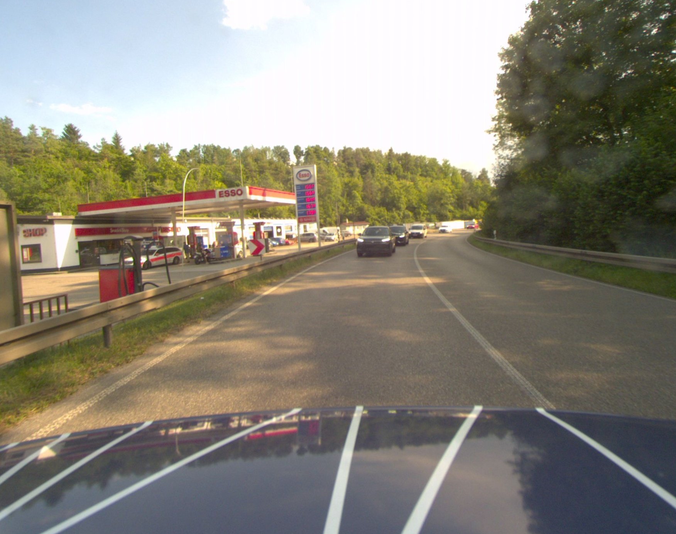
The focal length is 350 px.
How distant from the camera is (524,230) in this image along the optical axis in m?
17.9

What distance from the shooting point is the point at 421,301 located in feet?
25.4

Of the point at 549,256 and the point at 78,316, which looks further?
the point at 549,256

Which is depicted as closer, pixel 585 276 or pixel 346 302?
pixel 346 302

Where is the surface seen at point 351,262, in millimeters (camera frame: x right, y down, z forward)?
(693, -249, 16698)

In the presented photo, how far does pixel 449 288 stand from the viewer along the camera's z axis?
9202mm

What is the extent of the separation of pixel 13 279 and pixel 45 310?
2.29 feet

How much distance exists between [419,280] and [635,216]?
7.45 meters

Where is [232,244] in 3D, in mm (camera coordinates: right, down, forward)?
(-8346, -1957, 28854)

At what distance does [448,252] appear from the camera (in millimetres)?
21368

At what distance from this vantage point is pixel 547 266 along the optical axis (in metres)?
12.5

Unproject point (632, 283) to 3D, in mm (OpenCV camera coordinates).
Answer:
(7177, 404, 8149)

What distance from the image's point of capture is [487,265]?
14.2 meters

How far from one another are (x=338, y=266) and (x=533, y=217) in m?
11.0

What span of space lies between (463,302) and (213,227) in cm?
4314

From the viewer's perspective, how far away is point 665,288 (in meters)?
7.30

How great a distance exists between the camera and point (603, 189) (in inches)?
453

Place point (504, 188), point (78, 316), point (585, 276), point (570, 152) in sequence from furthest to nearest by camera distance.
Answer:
1. point (504, 188)
2. point (570, 152)
3. point (78, 316)
4. point (585, 276)

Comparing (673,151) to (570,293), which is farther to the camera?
(673,151)

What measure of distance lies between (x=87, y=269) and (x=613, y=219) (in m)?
34.3

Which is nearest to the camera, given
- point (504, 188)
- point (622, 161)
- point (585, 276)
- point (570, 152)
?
point (585, 276)

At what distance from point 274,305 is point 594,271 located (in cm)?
935

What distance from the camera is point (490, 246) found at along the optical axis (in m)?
23.4
